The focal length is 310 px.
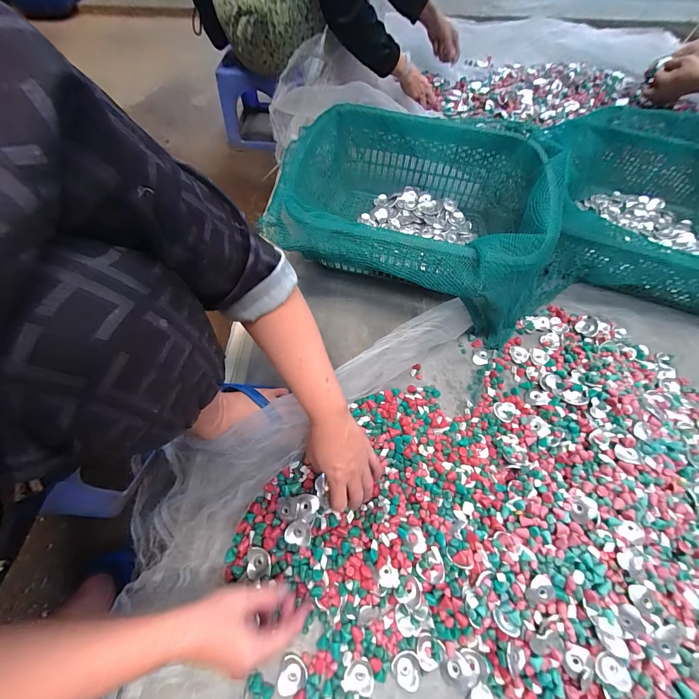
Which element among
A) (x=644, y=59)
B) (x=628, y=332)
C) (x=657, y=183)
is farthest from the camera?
(x=644, y=59)

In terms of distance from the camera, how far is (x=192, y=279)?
24.6cm

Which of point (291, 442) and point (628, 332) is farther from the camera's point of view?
point (628, 332)

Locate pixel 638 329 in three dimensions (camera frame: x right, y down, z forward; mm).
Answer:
(571, -40, 607)

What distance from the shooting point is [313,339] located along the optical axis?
36.5 cm

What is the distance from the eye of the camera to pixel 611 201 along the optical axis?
29.79 inches

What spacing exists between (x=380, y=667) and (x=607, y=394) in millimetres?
516

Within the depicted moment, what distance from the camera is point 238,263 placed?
0.900 feet

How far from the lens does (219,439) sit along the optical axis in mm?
442

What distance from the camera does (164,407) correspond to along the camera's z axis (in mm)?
216

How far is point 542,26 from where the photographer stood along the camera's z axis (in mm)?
1131

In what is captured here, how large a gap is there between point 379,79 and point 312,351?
84.5cm

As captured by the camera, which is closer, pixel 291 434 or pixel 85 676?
pixel 85 676

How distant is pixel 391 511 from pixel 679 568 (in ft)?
1.257

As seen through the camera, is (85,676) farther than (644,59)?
No

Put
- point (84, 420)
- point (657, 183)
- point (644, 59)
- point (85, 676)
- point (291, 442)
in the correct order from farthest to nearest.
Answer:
1. point (644, 59)
2. point (657, 183)
3. point (291, 442)
4. point (85, 676)
5. point (84, 420)

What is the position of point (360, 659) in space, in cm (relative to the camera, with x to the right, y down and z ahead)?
(1.4, 39.4, 39.2)

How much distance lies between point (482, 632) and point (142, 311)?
539 millimetres

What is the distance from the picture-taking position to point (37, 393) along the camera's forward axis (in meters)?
0.147

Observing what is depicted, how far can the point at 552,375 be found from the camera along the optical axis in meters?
0.550

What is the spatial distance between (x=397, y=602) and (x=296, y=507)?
18.5cm

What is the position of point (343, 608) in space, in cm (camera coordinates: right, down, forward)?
(-0.9, 35.2, 41.8)

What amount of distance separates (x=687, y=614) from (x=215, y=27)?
4.866ft
